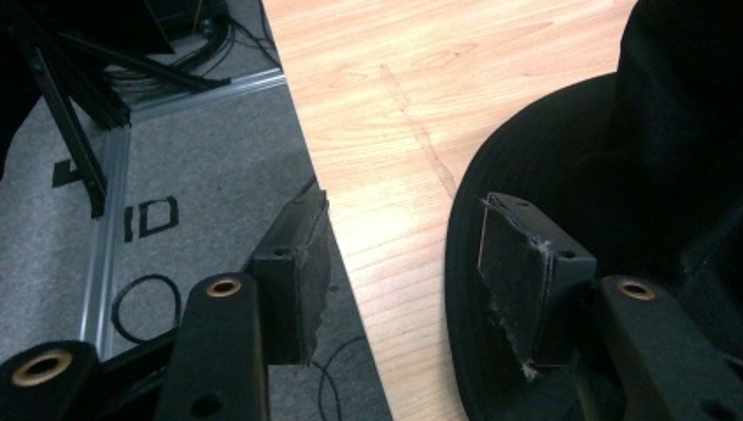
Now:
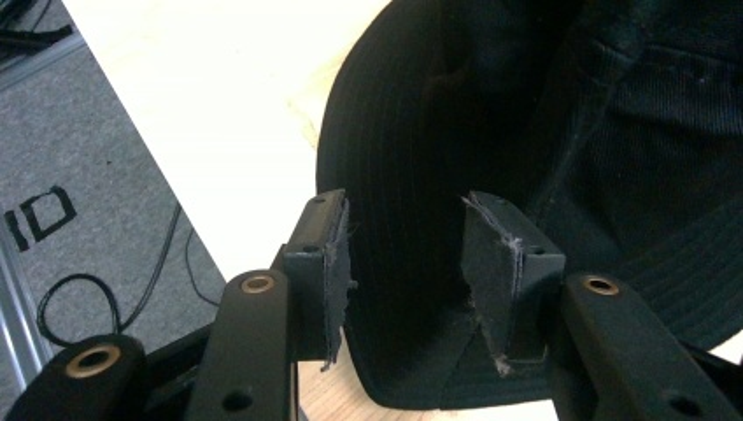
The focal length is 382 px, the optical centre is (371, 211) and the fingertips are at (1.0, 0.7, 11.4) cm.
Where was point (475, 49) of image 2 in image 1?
[645, 127]
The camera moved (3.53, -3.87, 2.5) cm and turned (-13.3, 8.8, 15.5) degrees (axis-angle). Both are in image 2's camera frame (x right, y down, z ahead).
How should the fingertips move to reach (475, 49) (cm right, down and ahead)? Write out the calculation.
In image 1: (645, 127)
Lens distortion: small
Without the rotation = (645, 127) rotated by (13.3, -8.8, -15.5) degrees = (543, -25)
Disparity in y = -25 − 49 = -74 px
Pixels from centre = -25 − 211 = -236 px
Depth = (focal length × move down − pixels from centre × move ahead) ÷ disparity = (382 × (-3.87) − (-236) × 2.5) ÷ (-74) = (-1478.34 − (-590)) ÷ (-74) = -888.34 ÷ (-74) = 12.0 cm
Right of the camera = (x − centre x) × depth ÷ focal length = (475 − 371) × 12.0 ÷ 382 = 3.3 cm
Down from the camera = (y − centre y) × depth ÷ focal length = (49 − 211) × 12.0 ÷ 382 = -5.1 cm
From the fingertips = (right, down, depth) − fingertips = (3.3, -5.1, 12.0) − (1.0, 0.7, 11.4) = (2.3, -5.8, 0.6) cm
Would the fingertips close on that exact spot? no
